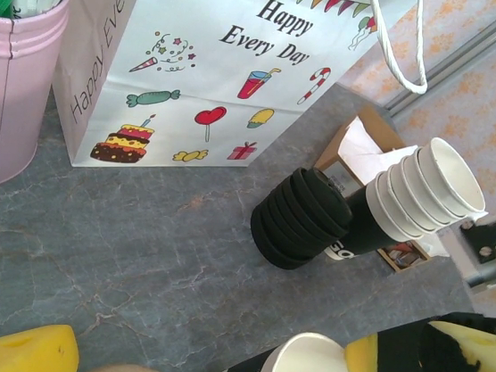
Q1. How far ahead, along the approach direction, is the white printed paper gift bag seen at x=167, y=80 from the gripper fingers?
(A) 15.6 inches (B) 7.9 inches (C) 4.0 inches (D) 30.9 inches
A1. B

Q2. Looking at the image, how far left or right of the fingertips is the white printed paper gift bag?
(A) right: 2.3 inches (B) left: 2.3 inches
A2. B

Q3. Tell me the distance from the viewpoint to the pink tub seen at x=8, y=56.
(A) 4.0 inches (B) 6.7 inches
A3. B

